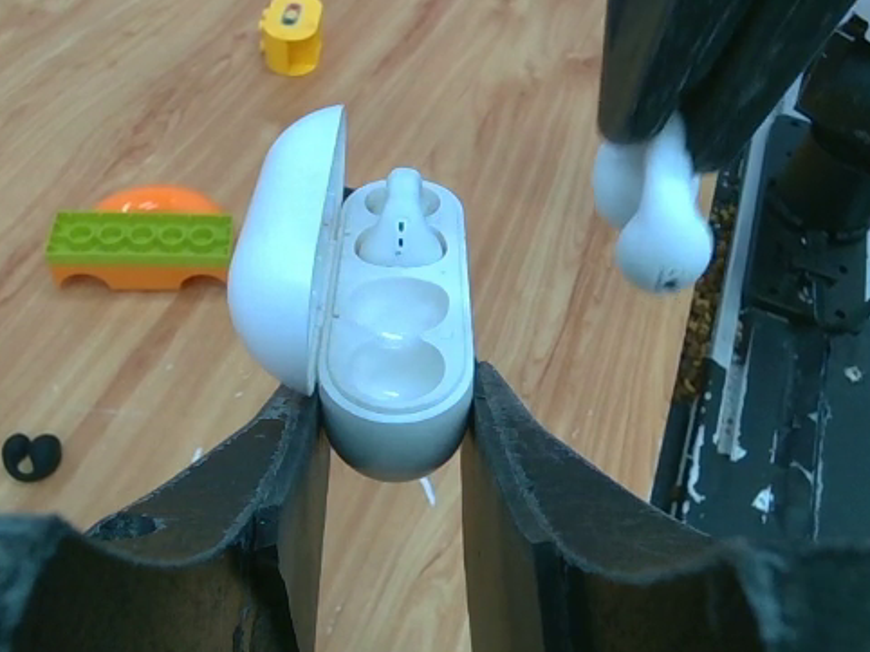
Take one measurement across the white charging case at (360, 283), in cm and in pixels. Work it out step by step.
Actual size ≈ 4.9 cm
Edges: (261, 170), (468, 406)
Size in the image = sqrt((468 - 261)^2 + (406 - 170)^2) = 314 px
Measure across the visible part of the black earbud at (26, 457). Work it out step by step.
Actual size ≈ 2.7 cm
Edges: (2, 457), (60, 457)
Size in the image = 60 - 2 = 58 px
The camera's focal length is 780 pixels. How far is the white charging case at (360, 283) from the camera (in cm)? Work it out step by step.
Distance from the camera = focal length * actual size / size in the image = 780 * 4.9 / 314 = 12.2 cm
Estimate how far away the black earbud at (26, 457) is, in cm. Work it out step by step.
Distance from the camera = focal length * actual size / size in the image = 780 * 2.7 / 58 = 36.3 cm
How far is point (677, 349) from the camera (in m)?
0.45
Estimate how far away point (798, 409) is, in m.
0.42
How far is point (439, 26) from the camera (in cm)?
63.5
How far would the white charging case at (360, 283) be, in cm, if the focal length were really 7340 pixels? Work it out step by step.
Distance from the camera = focal length * actual size / size in the image = 7340 * 4.9 / 314 = 114.5 cm
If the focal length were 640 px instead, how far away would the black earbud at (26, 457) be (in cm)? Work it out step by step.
Distance from the camera = focal length * actual size / size in the image = 640 * 2.7 / 58 = 29.8 cm
